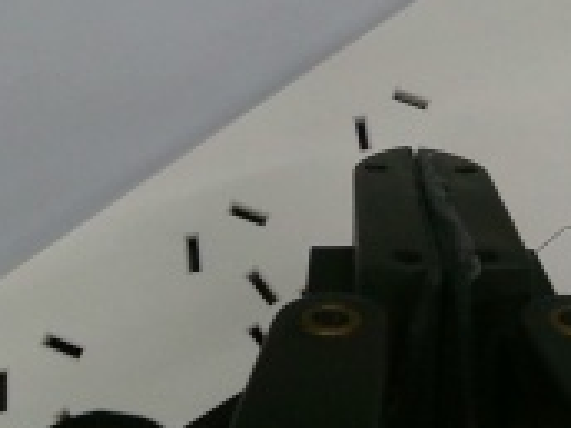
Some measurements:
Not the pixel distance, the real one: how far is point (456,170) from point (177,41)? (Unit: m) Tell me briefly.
~0.114m
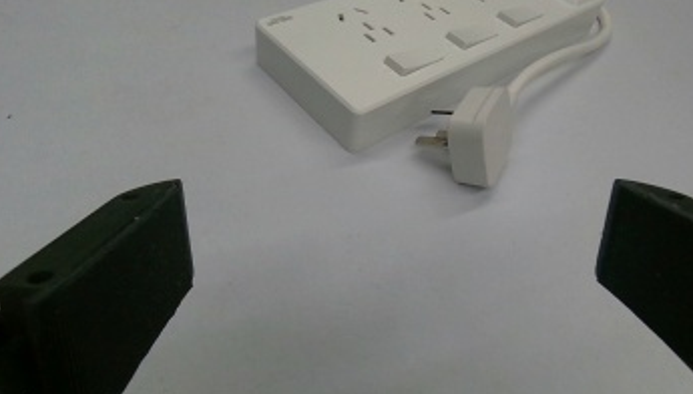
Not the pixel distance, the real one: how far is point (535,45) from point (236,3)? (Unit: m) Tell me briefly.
~0.188m
